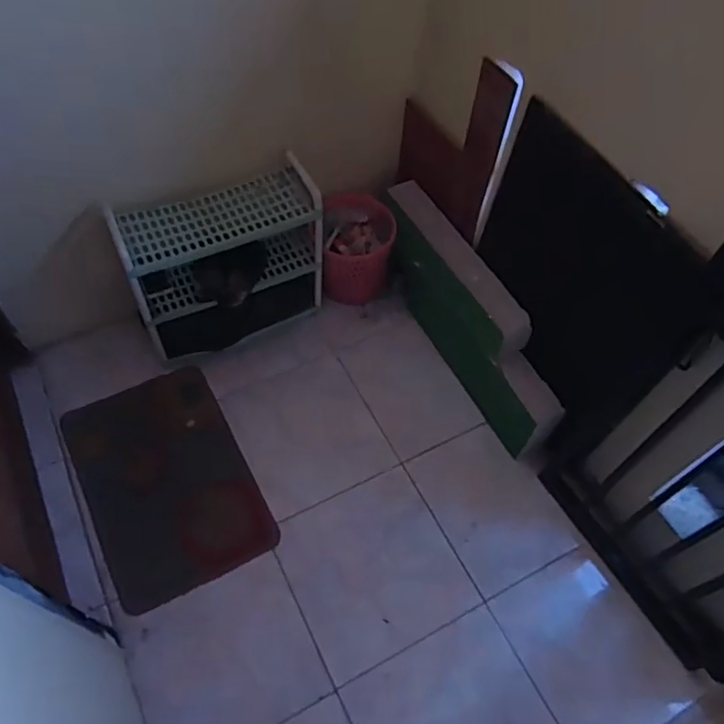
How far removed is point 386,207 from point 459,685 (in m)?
1.31

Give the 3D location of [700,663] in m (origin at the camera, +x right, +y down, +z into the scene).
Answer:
(0.799, 0.710, 1.425)

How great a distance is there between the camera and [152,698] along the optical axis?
52.90 inches

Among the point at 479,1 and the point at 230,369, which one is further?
the point at 230,369

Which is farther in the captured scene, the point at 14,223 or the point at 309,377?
the point at 309,377

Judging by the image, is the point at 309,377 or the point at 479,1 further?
the point at 309,377

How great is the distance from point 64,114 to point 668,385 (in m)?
1.46

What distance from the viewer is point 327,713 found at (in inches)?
52.74

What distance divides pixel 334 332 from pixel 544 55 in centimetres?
94.0

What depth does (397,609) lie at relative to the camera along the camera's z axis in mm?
1464

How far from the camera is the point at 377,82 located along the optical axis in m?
1.78

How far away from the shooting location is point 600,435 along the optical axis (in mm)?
1476

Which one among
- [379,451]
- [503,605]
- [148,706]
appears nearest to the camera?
[148,706]

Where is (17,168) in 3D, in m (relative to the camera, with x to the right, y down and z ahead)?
(-0.784, -0.440, 1.374)

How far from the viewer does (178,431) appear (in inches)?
65.96

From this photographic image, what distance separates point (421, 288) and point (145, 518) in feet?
3.35

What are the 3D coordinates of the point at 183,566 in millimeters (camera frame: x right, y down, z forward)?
(-445, 512, 1510)

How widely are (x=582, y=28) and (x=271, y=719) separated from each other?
1.60 m

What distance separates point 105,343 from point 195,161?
0.58 metres

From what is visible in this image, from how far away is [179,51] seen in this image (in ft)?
4.92

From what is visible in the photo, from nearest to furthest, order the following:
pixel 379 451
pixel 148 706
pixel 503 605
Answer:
pixel 148 706, pixel 503 605, pixel 379 451

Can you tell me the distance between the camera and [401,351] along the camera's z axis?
189.8 centimetres

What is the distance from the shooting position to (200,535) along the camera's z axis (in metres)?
1.55
